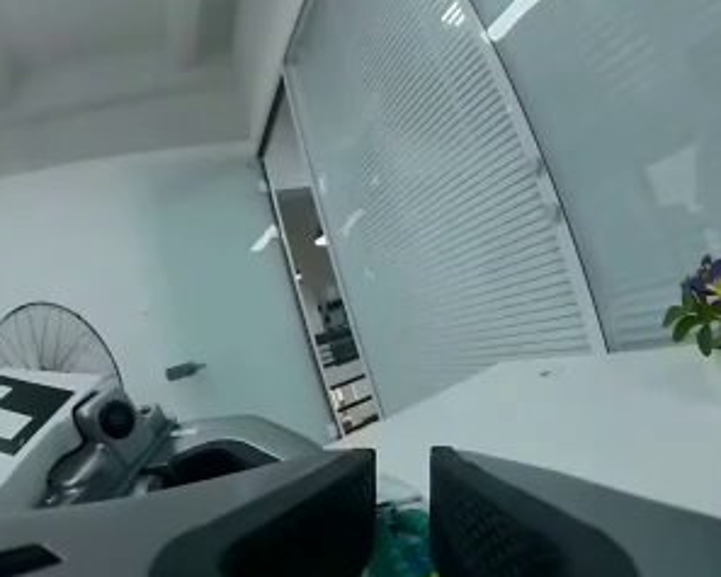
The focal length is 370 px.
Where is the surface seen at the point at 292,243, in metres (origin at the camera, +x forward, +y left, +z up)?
(2.404, 0.450, 0.293)

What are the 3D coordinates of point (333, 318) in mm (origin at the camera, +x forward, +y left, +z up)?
(2418, 177, -200)

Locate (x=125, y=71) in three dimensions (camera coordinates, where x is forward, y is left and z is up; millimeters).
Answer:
(2271, 1794, 1574)

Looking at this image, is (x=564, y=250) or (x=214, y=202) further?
(x=214, y=202)

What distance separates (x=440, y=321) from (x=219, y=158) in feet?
6.782

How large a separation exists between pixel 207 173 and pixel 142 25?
1.263m

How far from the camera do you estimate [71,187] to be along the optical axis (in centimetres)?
202.3

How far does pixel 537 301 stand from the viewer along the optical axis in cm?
70.1

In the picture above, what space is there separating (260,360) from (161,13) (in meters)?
2.504

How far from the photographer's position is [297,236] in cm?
241.6

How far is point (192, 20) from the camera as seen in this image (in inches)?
83.34

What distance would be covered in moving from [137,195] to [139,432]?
2.485 metres

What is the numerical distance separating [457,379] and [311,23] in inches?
59.33

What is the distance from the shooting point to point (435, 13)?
2.430 ft

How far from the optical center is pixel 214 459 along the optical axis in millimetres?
168

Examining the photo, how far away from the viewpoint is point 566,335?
653 millimetres

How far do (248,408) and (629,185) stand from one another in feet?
7.163

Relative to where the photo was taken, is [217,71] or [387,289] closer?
[387,289]

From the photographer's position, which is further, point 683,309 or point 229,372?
point 229,372

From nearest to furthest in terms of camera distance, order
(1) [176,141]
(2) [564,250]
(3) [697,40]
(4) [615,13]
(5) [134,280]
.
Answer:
(3) [697,40], (4) [615,13], (2) [564,250], (5) [134,280], (1) [176,141]

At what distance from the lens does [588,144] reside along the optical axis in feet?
1.715

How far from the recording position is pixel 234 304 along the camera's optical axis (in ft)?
7.341

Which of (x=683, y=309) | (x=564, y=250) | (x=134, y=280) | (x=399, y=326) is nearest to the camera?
(x=683, y=309)
